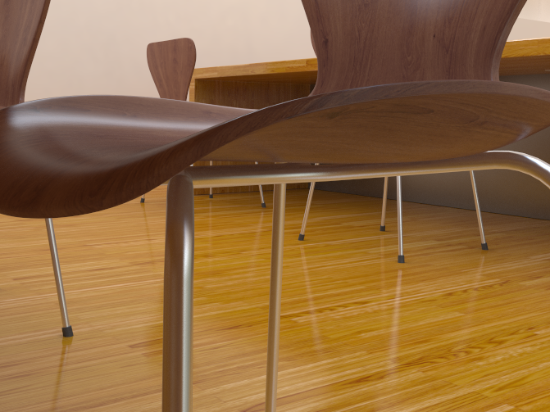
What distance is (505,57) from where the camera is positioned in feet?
6.92

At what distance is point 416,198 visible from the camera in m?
3.35

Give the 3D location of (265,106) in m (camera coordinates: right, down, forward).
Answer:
(-0.05, -0.51, 3.70)

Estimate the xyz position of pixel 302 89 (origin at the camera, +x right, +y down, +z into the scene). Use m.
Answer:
(0.14, -0.62, 3.84)

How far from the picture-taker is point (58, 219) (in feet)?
8.59

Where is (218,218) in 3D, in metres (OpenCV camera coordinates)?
(-0.21, 0.05, 2.72)

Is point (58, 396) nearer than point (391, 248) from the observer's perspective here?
Yes

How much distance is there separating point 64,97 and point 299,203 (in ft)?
8.72

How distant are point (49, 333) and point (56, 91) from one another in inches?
101

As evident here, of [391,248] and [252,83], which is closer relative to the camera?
[391,248]

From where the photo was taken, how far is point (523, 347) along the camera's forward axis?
4.12 feet

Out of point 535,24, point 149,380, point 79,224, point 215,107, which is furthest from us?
point 535,24

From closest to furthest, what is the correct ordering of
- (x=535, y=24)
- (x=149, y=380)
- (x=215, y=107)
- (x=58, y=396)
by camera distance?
(x=215, y=107) → (x=58, y=396) → (x=149, y=380) → (x=535, y=24)

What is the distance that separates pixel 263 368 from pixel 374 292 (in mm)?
552

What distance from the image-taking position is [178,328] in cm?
29

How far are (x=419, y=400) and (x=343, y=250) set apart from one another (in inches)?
44.1

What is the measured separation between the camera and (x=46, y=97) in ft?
11.7

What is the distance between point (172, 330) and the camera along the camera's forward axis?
29cm

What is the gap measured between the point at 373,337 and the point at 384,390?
245 mm

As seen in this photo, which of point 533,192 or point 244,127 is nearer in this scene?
point 244,127

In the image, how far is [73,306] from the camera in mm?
1434

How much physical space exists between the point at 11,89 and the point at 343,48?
2.84 ft

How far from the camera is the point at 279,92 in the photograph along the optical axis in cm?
374
